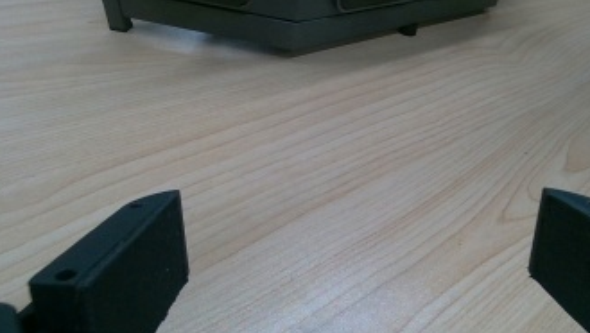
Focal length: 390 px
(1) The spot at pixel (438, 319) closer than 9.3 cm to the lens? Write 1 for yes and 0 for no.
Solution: 0
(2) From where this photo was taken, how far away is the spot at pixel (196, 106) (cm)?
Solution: About 22.8 cm.
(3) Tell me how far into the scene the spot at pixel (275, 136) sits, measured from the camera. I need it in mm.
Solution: About 214 mm.
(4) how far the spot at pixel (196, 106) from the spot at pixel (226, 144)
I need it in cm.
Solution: About 3.8 cm.
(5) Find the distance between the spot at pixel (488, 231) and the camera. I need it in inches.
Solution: About 6.9 in.
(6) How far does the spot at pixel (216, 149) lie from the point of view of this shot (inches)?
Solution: About 7.9 in.
